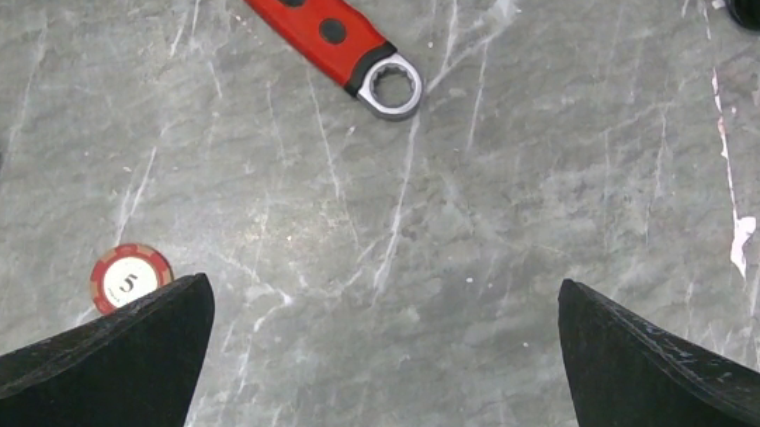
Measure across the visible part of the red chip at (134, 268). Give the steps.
Physical size ≈ 3.9 cm
Opposite edges: (90, 292), (161, 255)
Apparent size = √((161 - 90)² + (292 - 255)²) = 80 px
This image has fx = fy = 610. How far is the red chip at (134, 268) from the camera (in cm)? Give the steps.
Distance = focal length · physical size / apparent size = 610 · 3.9 / 80 = 29.7 cm
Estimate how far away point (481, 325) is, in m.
0.32
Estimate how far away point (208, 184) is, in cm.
31.0
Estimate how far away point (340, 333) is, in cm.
30.9
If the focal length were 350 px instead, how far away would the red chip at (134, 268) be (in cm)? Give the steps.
Distance = focal length · physical size / apparent size = 350 · 3.9 / 80 = 17.1 cm
